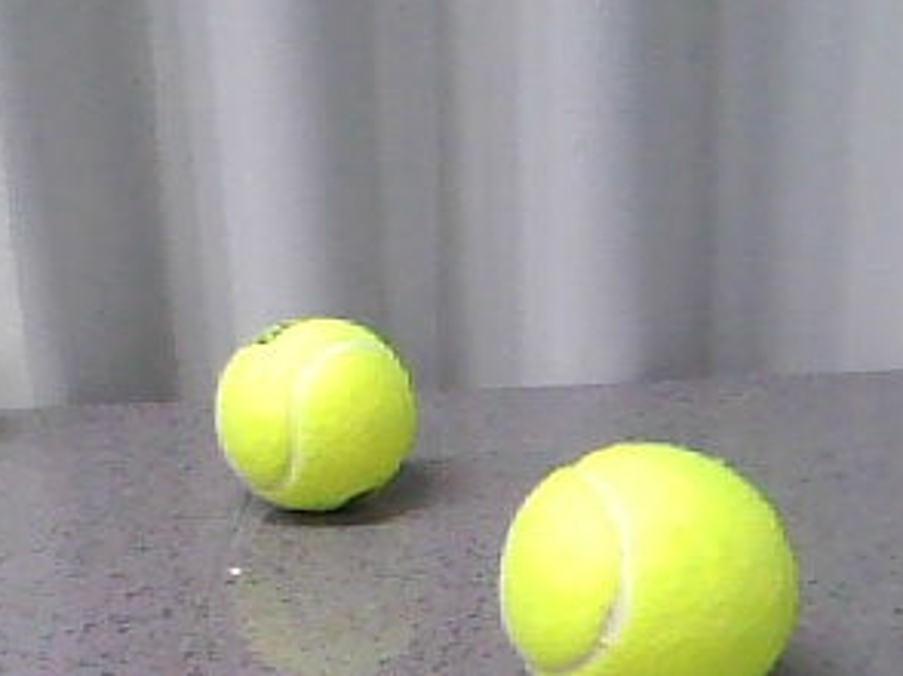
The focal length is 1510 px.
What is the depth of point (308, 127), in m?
0.638
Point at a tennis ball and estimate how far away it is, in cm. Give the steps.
Position in the image: (649, 563)
Endpoints: (502, 585), (797, 585)
Size in the image = 797 − 502 = 295 px
Real size ≈ 6.5 cm
Distance = focal length × real size / size in the image = 1510 × 6.5 / 295 = 33.3 cm
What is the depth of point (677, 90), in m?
0.632
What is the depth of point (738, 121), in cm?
64.7
